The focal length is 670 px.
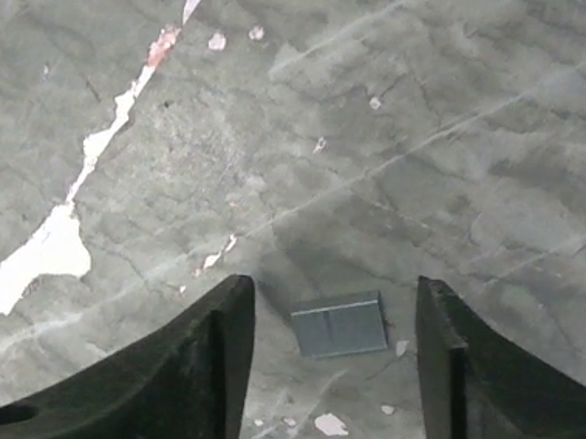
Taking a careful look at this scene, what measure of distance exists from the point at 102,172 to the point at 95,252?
2.0cm

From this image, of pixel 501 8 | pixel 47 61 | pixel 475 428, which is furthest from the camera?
pixel 47 61

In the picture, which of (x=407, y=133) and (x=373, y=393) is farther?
(x=373, y=393)

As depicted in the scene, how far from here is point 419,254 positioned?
0.497 ft

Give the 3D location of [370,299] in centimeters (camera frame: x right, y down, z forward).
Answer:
(1.8, 1.9, 15.7)

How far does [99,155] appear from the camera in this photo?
6.23 inches

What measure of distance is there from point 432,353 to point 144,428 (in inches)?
2.24

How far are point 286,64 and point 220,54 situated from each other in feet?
0.05

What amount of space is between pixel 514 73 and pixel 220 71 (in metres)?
0.06

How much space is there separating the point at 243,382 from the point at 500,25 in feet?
0.30

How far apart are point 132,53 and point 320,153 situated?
0.05m

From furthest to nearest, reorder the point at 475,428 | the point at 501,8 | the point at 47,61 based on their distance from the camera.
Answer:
the point at 47,61 → the point at 501,8 → the point at 475,428

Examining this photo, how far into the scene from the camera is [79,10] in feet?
0.49

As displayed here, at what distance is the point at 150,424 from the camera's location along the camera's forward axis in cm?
8.2

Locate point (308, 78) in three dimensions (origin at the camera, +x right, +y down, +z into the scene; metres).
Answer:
(0.004, -0.030, 0.144)

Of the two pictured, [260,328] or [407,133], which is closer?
[407,133]

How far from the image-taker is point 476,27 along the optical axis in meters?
0.13

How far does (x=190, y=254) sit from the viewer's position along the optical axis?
0.16 m

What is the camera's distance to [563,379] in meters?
0.08

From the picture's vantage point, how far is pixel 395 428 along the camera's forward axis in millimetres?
167

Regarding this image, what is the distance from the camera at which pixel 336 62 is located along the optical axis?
0.464 ft

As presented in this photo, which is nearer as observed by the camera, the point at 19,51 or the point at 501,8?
the point at 501,8

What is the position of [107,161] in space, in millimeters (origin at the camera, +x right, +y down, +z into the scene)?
(-42, -13, 158)
